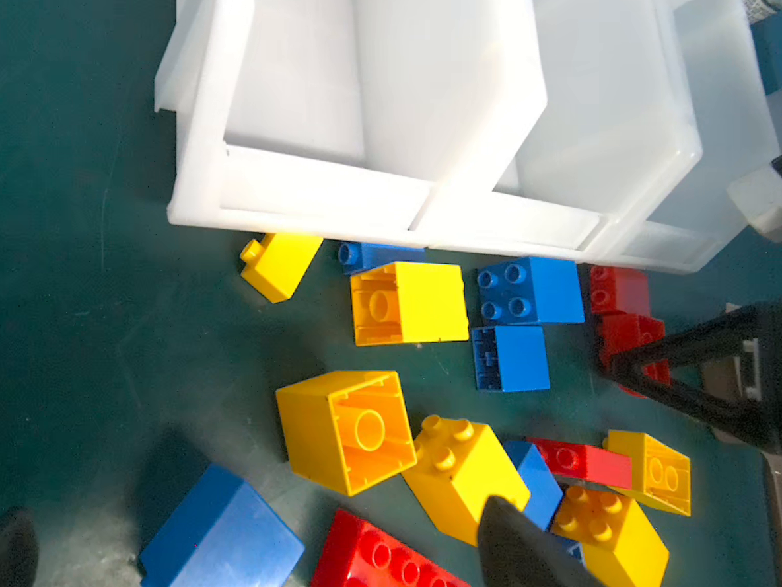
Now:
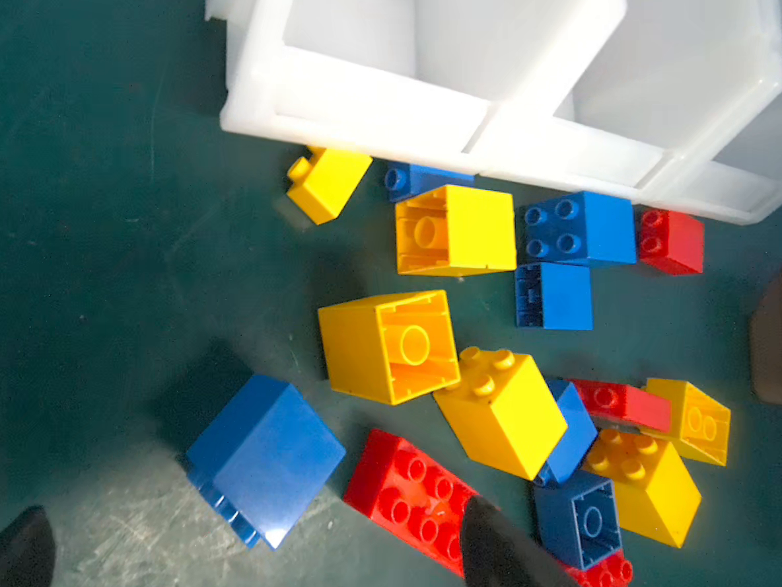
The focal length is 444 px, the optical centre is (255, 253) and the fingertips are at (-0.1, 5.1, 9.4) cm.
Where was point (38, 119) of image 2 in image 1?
out of view
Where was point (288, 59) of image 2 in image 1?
[230, 158]
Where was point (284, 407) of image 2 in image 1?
[240, 506]
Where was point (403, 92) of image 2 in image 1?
[346, 180]
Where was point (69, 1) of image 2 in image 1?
[16, 101]
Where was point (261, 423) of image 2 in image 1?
[216, 524]
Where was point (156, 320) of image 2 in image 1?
[107, 416]
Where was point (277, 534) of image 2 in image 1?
out of view
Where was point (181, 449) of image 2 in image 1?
[134, 552]
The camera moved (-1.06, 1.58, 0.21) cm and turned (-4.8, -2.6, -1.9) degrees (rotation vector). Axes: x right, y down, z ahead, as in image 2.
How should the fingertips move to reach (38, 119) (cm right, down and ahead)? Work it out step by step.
In image 1: out of view, so can't triangulate
Estimated depth ≈ 15.0 cm
Right of the camera ≈ -7.3 cm
Down from the camera ≈ -4.2 cm
Offset = (right, down, depth) - fingertips = (-7.3, -4.2, 15.0) - (-0.1, 5.1, 9.4) = (-7.2, -9.3, 5.6) cm
Between the fingers? no
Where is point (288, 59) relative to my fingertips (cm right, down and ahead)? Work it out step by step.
In image 1: (230, 158)
Lens distortion: small, but non-square pixels can throw off triangulation
Estimated depth ≈ 13.7 cm
Right of the camera ≈ 1.0 cm
Down from the camera ≈ -5.6 cm
Offset = (right, down, depth) - fingertips = (1.0, -5.6, 13.7) - (-0.1, 5.1, 9.4) = (1.1, -10.7, 4.3) cm
Between the fingers? no
